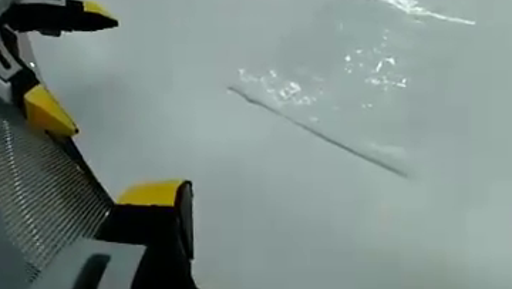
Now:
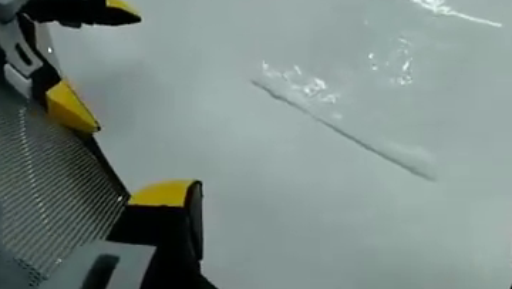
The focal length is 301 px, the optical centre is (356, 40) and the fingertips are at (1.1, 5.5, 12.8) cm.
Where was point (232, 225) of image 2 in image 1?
[215, 227]
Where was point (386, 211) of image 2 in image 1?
[367, 212]
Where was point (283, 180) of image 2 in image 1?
[262, 182]
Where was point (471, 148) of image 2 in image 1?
[453, 148]
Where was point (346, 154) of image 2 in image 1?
[326, 156]
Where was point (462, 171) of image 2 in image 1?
[445, 171]
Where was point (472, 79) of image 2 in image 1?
[451, 78]
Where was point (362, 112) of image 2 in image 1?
[339, 114]
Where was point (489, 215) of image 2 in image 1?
[476, 215]
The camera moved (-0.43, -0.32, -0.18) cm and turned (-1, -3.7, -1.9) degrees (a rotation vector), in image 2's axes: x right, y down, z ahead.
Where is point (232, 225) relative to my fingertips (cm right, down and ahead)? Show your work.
In image 1: (215, 227)
Lens distortion: too large to triangulate
Estimated depth ≈ 14.9 cm
Right of the camera ≈ -7.6 cm
Down from the camera ≈ 11.4 cm
From the fingertips = (right, down, depth) - fingertips = (-7.6, 11.4, 14.9) - (1.1, 5.5, 12.8) = (-8.7, 5.9, 2.1) cm
Between the fingers? no
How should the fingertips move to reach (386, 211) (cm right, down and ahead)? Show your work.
In image 1: (367, 212)
Lens distortion: too large to triangulate
Estimated depth ≈ 16.0 cm
Right of the camera ≈ 1.8 cm
Down from the camera ≈ 10.3 cm
From the fingertips = (right, down, depth) - fingertips = (1.8, 10.3, 16.0) - (1.1, 5.5, 12.8) = (0.7, 4.8, 3.2) cm
Between the fingers? no
